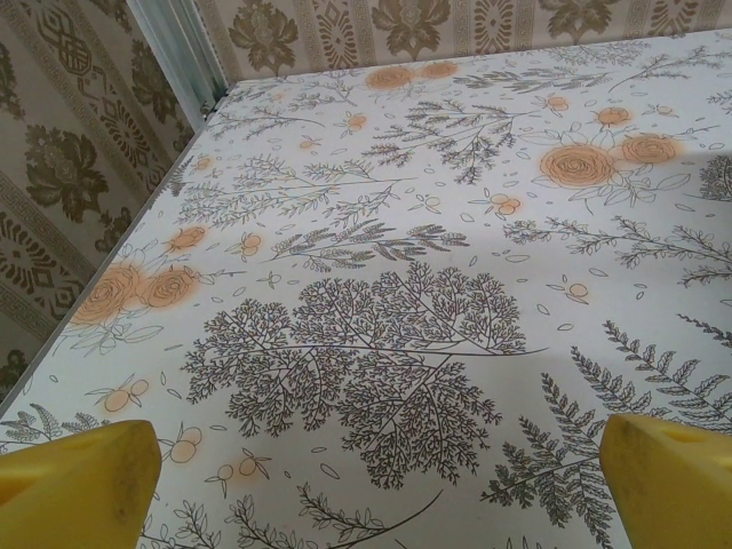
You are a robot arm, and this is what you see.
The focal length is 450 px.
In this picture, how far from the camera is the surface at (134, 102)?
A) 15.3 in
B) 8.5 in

A

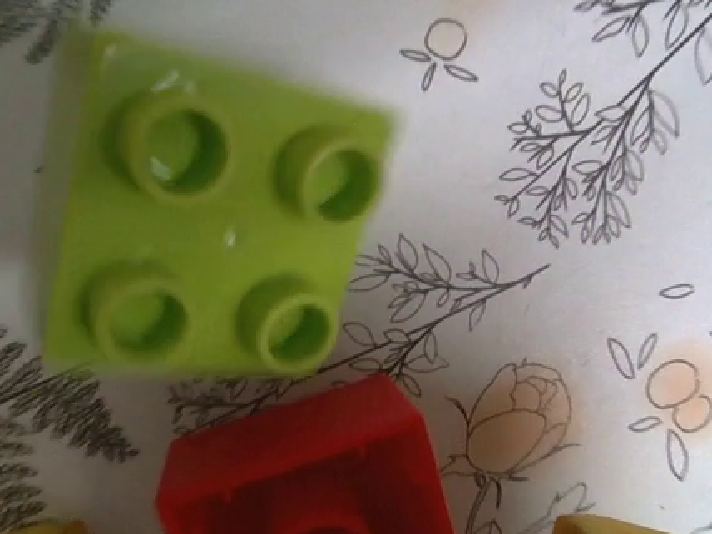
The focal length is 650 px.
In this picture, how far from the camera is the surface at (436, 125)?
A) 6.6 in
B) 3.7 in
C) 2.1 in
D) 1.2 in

B

